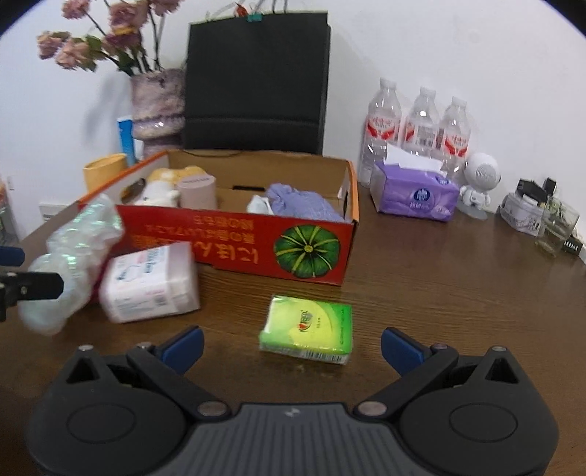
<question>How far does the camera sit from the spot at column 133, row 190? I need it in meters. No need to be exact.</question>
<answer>Depth: 0.36 m.</answer>
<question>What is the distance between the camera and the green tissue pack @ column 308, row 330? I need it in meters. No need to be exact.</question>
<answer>Estimated at 0.19 m.</answer>
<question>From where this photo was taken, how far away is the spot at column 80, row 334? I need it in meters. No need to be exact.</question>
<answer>The camera is 0.19 m from the spot at column 80, row 334.</answer>
